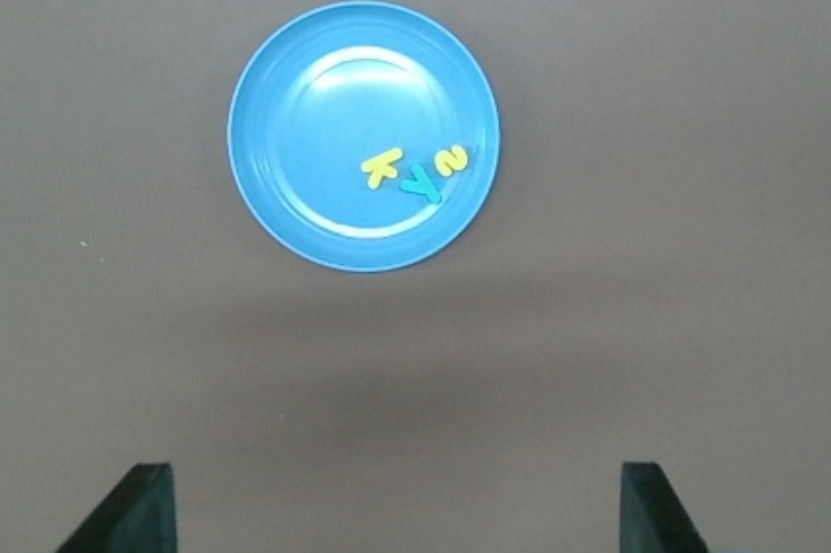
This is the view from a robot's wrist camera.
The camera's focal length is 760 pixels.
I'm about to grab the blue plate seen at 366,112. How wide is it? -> Around 197 mm
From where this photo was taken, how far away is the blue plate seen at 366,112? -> Around 571 mm
